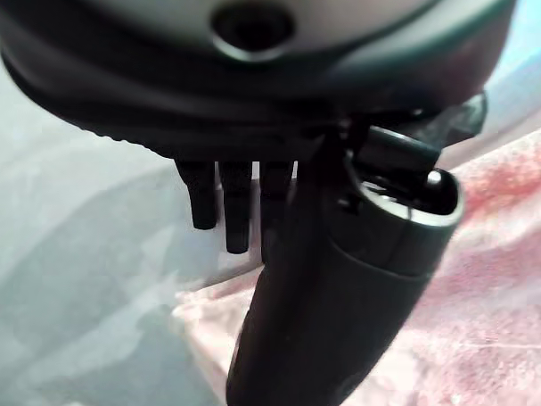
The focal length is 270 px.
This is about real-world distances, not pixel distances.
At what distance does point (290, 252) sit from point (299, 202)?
1.2 centimetres

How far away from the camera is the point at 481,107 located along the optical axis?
0.179ft

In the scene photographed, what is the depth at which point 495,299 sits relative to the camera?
5.30 inches

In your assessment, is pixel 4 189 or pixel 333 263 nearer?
pixel 333 263

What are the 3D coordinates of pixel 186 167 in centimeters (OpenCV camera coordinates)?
(-3.7, -1.5, 11.7)

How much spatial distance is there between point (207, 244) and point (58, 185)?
11.3cm

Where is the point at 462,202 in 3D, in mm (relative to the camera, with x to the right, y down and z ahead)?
(35, 0, 49)

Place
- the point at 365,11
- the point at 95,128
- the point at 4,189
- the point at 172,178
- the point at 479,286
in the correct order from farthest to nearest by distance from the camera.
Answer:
the point at 4,189 → the point at 172,178 → the point at 479,286 → the point at 95,128 → the point at 365,11

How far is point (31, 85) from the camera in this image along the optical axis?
0.060 m

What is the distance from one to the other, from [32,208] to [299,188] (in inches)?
8.47

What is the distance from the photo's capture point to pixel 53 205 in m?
0.186

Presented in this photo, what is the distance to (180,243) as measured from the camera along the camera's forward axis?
0.564ft

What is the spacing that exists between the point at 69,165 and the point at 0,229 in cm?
8.3

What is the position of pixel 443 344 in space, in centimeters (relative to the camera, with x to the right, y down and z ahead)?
(9.8, 8.0, 14.9)

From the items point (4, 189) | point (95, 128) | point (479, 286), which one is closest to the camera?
point (95, 128)

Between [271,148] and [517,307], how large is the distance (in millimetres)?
158

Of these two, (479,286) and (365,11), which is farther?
(479,286)

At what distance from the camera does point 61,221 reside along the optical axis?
0.613 ft

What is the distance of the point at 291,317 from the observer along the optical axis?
0.211ft

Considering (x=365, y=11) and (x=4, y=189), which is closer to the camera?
(x=365, y=11)

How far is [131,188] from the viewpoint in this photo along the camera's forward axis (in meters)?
0.174

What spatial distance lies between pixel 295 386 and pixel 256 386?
0.050 ft

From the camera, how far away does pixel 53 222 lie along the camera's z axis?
0.617ft
